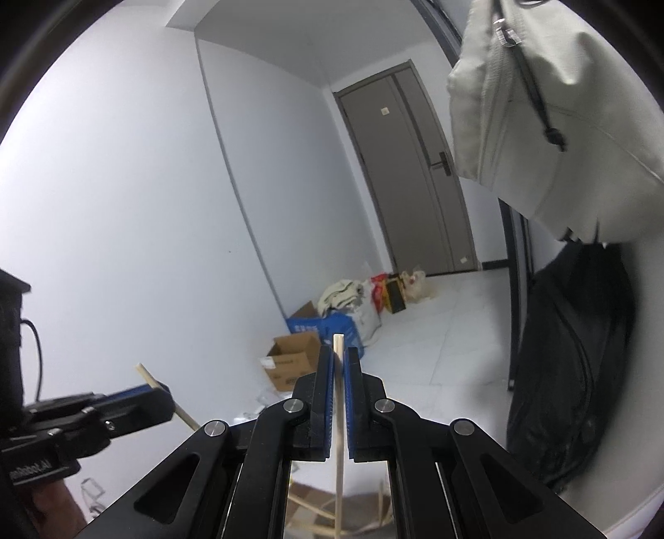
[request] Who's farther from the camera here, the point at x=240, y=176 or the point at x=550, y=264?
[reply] the point at x=240, y=176
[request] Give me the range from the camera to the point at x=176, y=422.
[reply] 0.81 meters
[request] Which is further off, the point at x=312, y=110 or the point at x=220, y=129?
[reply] the point at x=312, y=110
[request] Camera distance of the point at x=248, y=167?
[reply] 1.29 meters
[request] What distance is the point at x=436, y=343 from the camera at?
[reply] 1.40 meters
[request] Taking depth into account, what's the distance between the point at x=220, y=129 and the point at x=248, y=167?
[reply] 0.29 meters
